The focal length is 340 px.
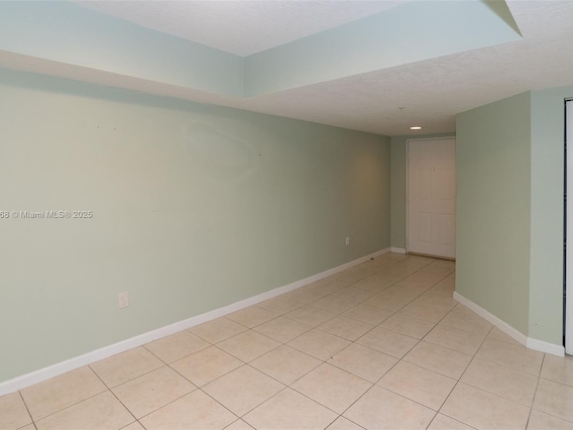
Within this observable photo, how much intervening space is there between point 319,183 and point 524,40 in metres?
3.08

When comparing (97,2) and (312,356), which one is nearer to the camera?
(97,2)

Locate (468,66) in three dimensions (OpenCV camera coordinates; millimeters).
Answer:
(1183, -967, 2246)

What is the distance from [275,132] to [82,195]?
7.31 feet

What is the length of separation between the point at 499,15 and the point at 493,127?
167 centimetres

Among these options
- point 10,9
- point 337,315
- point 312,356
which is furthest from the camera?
point 337,315

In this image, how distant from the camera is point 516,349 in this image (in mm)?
2858

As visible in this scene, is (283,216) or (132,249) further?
(283,216)

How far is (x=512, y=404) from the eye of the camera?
2.17m

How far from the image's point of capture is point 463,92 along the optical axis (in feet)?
9.58

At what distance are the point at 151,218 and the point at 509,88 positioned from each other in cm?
315

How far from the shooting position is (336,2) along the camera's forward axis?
2132 millimetres

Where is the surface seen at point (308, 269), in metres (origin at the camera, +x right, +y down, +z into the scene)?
(0.29, 0.73, 4.68)

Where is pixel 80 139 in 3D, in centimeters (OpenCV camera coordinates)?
(-153, -56, 255)

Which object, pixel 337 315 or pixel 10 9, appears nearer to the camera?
pixel 10 9

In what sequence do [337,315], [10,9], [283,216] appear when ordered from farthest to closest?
1. [283,216]
2. [337,315]
3. [10,9]

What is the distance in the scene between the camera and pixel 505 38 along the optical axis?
1.86 metres

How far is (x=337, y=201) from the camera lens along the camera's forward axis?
5.13 meters

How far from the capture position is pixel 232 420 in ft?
6.71

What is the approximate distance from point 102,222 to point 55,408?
1274 mm

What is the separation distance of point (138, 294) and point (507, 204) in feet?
11.0

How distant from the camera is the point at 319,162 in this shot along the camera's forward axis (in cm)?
476

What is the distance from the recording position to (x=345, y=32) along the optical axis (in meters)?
2.45
